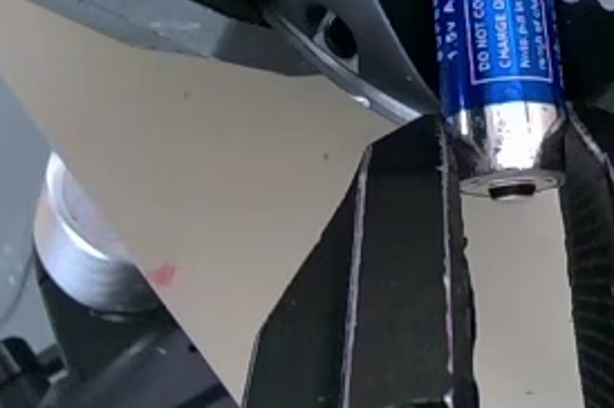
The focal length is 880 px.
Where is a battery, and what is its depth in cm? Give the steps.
Pixel: (498, 57)
Edge pixels: (436, 19), (551, 6)
Size in the image = √((551 − 436)² + (19 − 6)²) = 116 px
Real size ≈ 1.3 cm
Distance = focal length × real size ÷ size in the image = 880 × 1.3 ÷ 116 = 9.9 cm
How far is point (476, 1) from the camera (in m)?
0.099
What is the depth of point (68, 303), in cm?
36.2
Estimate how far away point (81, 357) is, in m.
0.354
